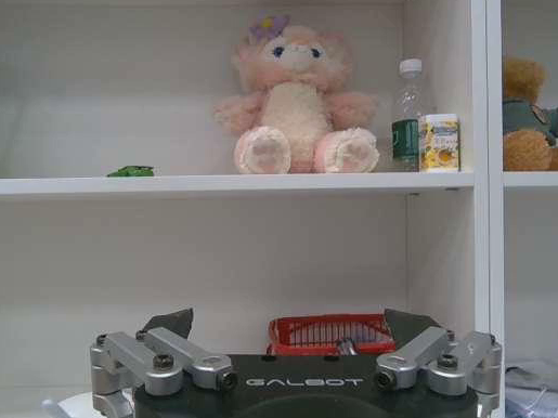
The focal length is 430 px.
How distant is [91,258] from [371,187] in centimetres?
50.3

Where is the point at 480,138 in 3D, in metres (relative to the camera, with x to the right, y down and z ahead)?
(0.253, -0.089, 0.537)

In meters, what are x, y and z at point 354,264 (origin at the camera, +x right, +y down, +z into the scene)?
(0.136, 0.102, 0.767)

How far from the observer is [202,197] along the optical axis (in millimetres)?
691

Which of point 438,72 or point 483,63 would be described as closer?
point 483,63

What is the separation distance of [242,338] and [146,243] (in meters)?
0.241

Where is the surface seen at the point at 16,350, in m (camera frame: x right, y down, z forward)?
(-0.466, 0.251, 0.726)

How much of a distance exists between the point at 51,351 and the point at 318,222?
52.8cm

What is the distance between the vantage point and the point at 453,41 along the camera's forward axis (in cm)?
58.7

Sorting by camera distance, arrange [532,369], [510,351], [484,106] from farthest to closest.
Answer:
1. [510,351]
2. [532,369]
3. [484,106]

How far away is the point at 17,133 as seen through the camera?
731 mm

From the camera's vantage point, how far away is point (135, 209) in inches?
29.23

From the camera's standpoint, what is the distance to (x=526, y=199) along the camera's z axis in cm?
78.9

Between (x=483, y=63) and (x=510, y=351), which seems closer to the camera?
(x=483, y=63)

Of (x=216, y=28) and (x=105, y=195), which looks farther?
(x=216, y=28)

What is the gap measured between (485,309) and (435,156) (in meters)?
0.206

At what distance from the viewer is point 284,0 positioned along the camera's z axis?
0.743 m

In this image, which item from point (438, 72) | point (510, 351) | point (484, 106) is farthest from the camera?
point (510, 351)

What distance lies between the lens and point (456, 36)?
0.577 meters

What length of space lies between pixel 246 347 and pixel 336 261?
223 mm

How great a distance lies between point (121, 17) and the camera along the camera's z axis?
743 millimetres

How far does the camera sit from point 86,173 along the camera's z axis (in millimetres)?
738

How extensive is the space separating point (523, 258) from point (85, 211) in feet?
2.636
